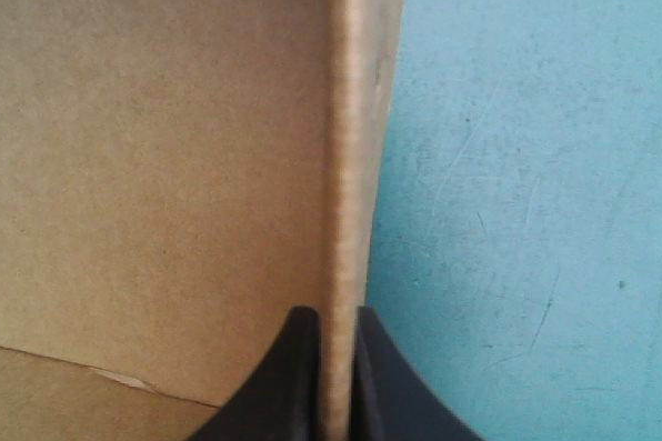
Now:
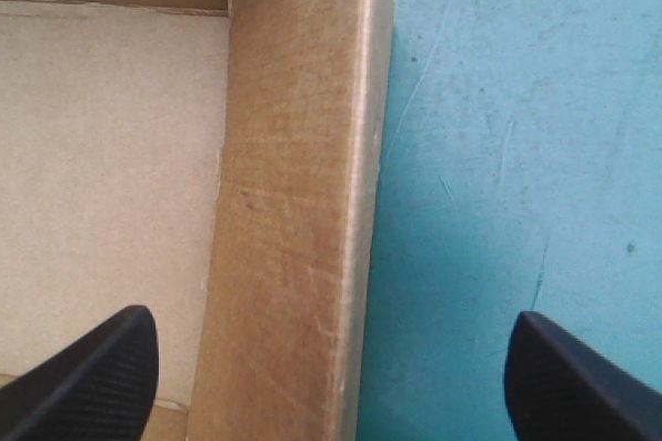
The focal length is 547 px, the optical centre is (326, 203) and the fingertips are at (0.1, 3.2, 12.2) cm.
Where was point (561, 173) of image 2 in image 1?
[573, 221]
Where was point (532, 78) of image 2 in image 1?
[558, 145]
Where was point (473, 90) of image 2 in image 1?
[512, 149]
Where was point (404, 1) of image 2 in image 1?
[465, 75]
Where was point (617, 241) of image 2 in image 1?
[611, 278]
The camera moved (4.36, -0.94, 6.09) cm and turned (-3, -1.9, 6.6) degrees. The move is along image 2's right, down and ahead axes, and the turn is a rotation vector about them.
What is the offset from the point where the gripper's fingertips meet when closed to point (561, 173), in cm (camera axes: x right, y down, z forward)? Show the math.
In image 1: (573, 221)
Lens distortion: small
Without the rotation = (573, 221) rotated by (3, 1.9, -6.6) degrees = (594, 162)
Parallax in x = 594 - 561 = 33 px
Pixels from centre = 594 - 326 = 268 px
Depth = (focal length × move right - pixels from centre × move ahead) / parallax = (547 × 4.36 - 268 × 6.09) / 33 = (2384.92 - 1632.12) / 33 = 752.8 / 33 = 22.8 cm
Right of the camera = (x - centre x) × depth / focal length = (561 - 326) × 22.8 / 547 = 9.8 cm
Down from the camera = (y - centre y) × depth / focal length = (173 - 203) × 22.8 / 547 = -1.3 cm
From the fingertips = (right, down, depth) - fingertips = (9.8, -1.3, 22.8) - (0.1, 3.2, 12.2) = (9.7, -4.5, 10.6) cm
Would the fingertips close on that exact spot? no
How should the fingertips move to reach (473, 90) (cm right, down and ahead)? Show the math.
In image 1: (512, 149)
Lens distortion: small
Without the rotation = (512, 149) rotated by (3, 1.9, -6.6) degrees = (525, 97)
Parallax in x = 525 - 473 = 52 px
Pixels from centre = 525 - 326 = 199 px
Depth = (focal length × move right - pixels from centre × move ahead) / parallax = (547 × 4.36 - 199 × 6.09) / 52 = (2384.92 - 1211.91) / 52 = 1173.01 / 52 = 22.6 cm
Right of the camera = (x - centre x) × depth / focal length = (473 - 326) × 22.6 / 547 = 6.1 cm
Down from the camera = (y - centre y) × depth / focal length = (90 - 203) × 22.6 / 547 = -4.7 cm
From the fingertips = (right, down, depth) - fingertips = (6.1, -4.7, 22.6) - (0.1, 3.2, 12.2) = (6.0, -7.9, 10.4) cm
Would the fingertips close on that exact spot? no
